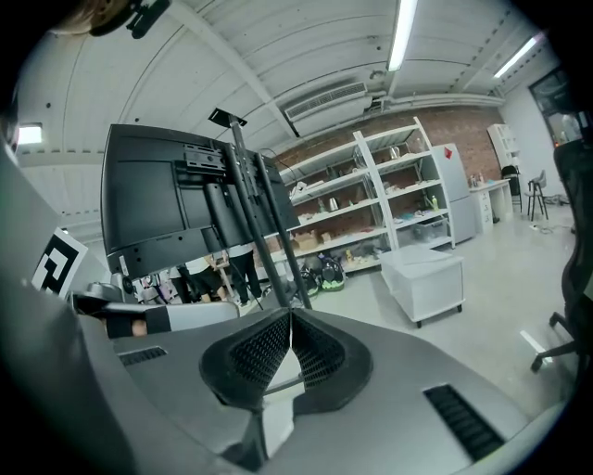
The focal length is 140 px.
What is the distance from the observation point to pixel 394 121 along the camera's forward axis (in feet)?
6.146

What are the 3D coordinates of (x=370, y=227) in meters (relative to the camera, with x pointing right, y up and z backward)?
(1.240, 0.173, -2.152)

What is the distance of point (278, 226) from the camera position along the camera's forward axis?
2.636ft

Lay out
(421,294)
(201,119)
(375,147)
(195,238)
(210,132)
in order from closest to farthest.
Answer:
(195,238) → (421,294) → (201,119) → (210,132) → (375,147)

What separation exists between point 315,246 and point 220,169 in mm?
1713

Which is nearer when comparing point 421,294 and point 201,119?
point 421,294

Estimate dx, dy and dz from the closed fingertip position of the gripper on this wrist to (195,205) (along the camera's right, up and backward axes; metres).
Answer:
(-0.409, 0.192, -0.414)

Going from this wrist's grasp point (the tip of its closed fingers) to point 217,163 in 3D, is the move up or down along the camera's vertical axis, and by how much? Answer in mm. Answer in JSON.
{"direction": "up", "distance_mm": 397}

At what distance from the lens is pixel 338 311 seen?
1395 millimetres

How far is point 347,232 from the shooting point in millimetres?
2510

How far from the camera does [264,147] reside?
8.697ft

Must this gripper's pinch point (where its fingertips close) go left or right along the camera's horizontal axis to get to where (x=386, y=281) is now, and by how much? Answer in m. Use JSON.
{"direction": "right", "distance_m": 1.110}

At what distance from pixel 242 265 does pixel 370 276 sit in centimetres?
192.7

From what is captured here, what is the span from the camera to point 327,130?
85.32 inches

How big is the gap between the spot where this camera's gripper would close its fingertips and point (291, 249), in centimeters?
71.6

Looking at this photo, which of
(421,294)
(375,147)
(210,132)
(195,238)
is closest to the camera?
(195,238)

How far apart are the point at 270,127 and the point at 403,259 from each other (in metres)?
2.860

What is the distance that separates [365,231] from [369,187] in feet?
2.747

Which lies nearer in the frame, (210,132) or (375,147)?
(210,132)

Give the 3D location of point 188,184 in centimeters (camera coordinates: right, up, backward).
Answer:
(-46.1, 23.6, -51.1)

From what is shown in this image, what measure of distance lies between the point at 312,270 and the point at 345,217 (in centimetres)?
115.6

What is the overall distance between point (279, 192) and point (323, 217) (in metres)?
1.030

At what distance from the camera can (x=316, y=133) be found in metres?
2.220

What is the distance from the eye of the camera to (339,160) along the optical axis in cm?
223.3

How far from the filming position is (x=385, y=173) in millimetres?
2088

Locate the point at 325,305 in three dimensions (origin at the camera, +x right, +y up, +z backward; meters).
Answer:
(0.376, -0.809, -1.586)

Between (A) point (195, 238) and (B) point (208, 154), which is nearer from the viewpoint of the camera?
(A) point (195, 238)
